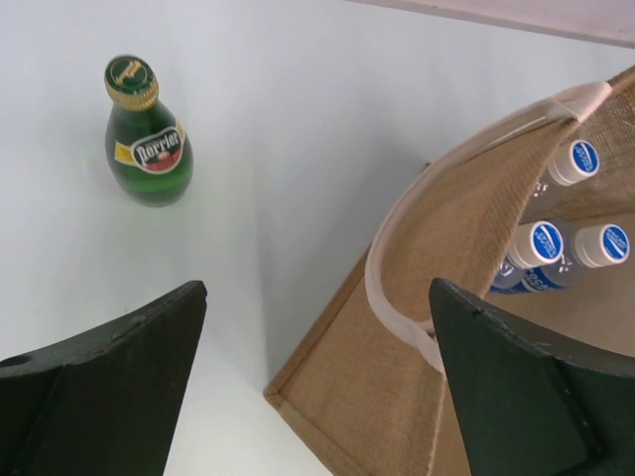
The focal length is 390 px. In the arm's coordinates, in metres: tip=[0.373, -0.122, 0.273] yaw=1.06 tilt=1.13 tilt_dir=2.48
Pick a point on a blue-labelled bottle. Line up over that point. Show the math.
Blue-labelled bottle: at (600, 245)
Going straight down, the gripper lands at: (242, 313)
Gap right in the image ≈ 0.234 m
Gap up in the image ≈ 0.042 m
Image right, in the arm's axes = (cos(yaw), sin(yaw)) = (cos(1.06), sin(1.06)) = (0.489, 0.872)
Image up, in the arm's axes = (-sin(yaw), cos(yaw)) = (-0.872, 0.489)
Move = gap right × image right + gap up × image up = 0.234 × (0.489, 0.872) + 0.042 × (-0.872, 0.489) = (0.078, 0.225) m
Target = tip + move = (0.373, -0.122) + (0.078, 0.225) = (0.451, 0.103) m
Length of the move = √(0.078² + 0.225²) = 0.238 m
Lined up before the move (within 0.02 m)? 0.238 ≥ 0.02, so no
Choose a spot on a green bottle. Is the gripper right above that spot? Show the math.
Green bottle: at (149, 149)
Going straight down, the gripper lands at: (242, 313)
Gap right in the image ≈ -0.084 m
Gap up in the image ≈ 0.108 m
Image right, in the arm's axes = (cos(yaw), sin(yaw)) = (cos(1.06), sin(1.06)) = (0.489, 0.872)
Image up, in the arm's axes = (-sin(yaw), cos(yaw)) = (-0.872, 0.489)
Move = gap right × image right + gap up × image up = -0.084 × (0.489, 0.872) + 0.108 × (-0.872, 0.489) = (-0.135, -0.020) m
Target = tip + move = (0.373, -0.122) + (-0.135, -0.020) = (0.238, -0.142) m
Length of the move = √((-0.135)² + (-0.020)²) = 0.136 m
Lined up (within 0.02 m)? 0.136 ≥ 0.02, so no
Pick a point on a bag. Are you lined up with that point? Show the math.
Bag: at (360, 391)
Going straight down, the gripper lands at: (242, 313)
Gap right in the image ≈ 0.060 m
Gap up in the image ≈ -0.057 m
Image right, in the arm's axes = (cos(yaw), sin(yaw)) = (cos(1.06), sin(1.06)) = (0.489, 0.872)
Image up, in the arm's axes = (-sin(yaw), cos(yaw)) = (-0.872, 0.489)
Move = gap right × image right + gap up × image up = 0.060 × (0.489, 0.872) + (-0.057) × (-0.872, 0.489) = (0.079, 0.024) m
Target = tip + move = (0.373, -0.122) + (0.079, 0.024) = (0.452, -0.098) m
Length of the move = √(0.079² + 0.024²) = 0.083 m
Lined up (within 0.02 m)? 0.083 ≥ 0.02, so no
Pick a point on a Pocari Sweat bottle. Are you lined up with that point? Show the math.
Pocari Sweat bottle: at (537, 247)
Going straight down, the gripper lands at: (242, 313)
Gap right in the image ≈ 0.172 m
Gap up in the image ≈ 0.036 m
Image right, in the arm's axes = (cos(yaw), sin(yaw)) = (cos(1.06), sin(1.06)) = (0.489, 0.872)
Image up, in the arm's axes = (-sin(yaw), cos(yaw)) = (-0.872, 0.489)
Move = gap right × image right + gap up × image up = 0.172 × (0.489, 0.872) + 0.036 × (-0.872, 0.489) = (0.053, 0.168) m
Target = tip + move = (0.373, -0.122) + (0.053, 0.168) = (0.426, 0.046) m
Length of the move = √(0.053² + 0.168²) = 0.176 m
Lined up (within 0.02 m)? 0.176 ≥ 0.02, so no
